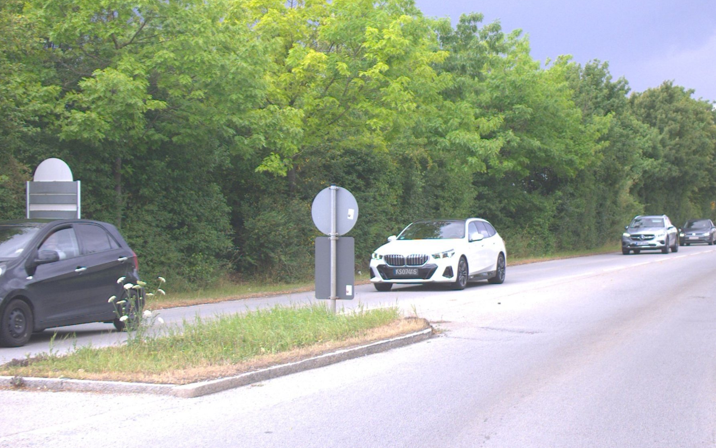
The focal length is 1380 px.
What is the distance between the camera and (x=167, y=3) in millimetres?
25600

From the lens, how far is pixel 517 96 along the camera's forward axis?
51.2m

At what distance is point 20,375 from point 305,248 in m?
21.5

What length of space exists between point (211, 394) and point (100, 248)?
683 cm

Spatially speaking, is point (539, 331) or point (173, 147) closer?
point (539, 331)

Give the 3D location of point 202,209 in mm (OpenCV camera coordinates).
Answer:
(-3243, -301, 28778)

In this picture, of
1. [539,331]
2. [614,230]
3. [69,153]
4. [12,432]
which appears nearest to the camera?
[12,432]

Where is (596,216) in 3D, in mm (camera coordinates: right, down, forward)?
(10658, -330, 61711)

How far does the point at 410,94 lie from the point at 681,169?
5012cm

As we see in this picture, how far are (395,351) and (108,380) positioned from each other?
3.82 metres

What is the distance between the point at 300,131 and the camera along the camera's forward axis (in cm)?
2813

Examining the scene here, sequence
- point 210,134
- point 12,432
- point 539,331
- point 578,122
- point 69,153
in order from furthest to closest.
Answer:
1. point 578,122
2. point 210,134
3. point 69,153
4. point 539,331
5. point 12,432

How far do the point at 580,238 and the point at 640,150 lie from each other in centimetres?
986

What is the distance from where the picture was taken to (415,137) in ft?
131

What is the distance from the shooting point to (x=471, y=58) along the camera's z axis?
141ft

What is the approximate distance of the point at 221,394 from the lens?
35.0 feet

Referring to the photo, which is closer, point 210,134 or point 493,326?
point 493,326

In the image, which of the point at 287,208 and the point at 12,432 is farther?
the point at 287,208

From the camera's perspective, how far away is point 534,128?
58388 millimetres

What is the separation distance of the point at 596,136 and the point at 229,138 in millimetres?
27560

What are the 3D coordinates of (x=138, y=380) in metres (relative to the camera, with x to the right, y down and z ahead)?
(-1.75, 1.24, 10.99)

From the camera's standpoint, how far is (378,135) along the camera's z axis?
36.6 m

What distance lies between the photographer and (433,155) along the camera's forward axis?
4034 centimetres
